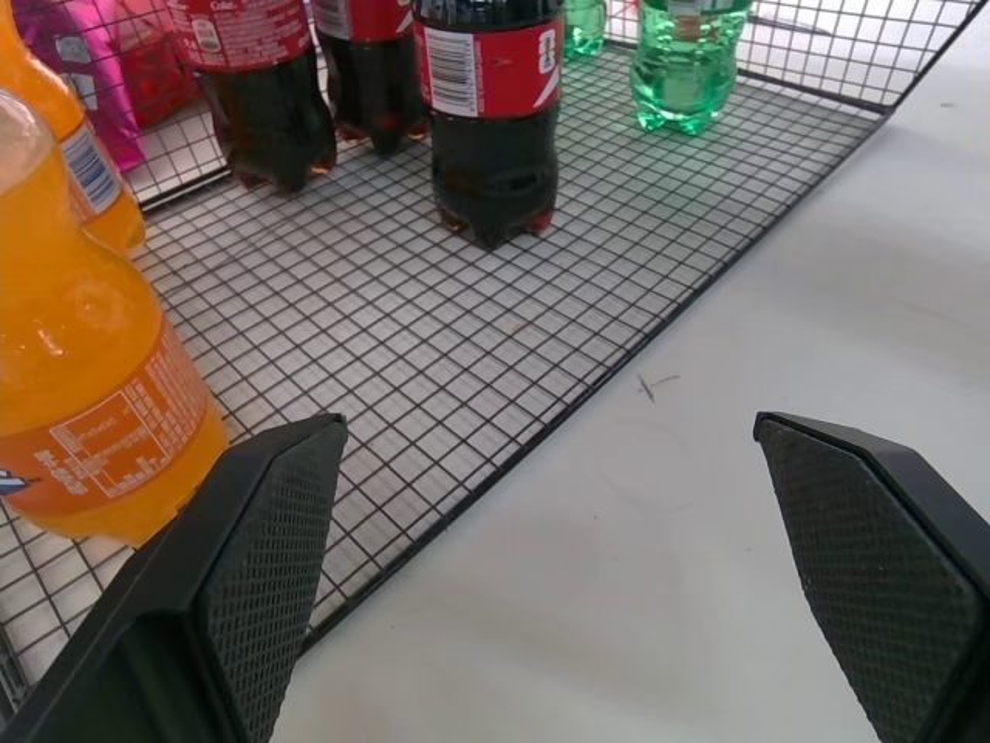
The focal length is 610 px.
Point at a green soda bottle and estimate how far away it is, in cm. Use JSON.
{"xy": [686, 53], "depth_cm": 32.3}
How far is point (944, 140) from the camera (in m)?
0.35
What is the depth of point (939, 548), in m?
0.06
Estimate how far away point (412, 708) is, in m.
0.16
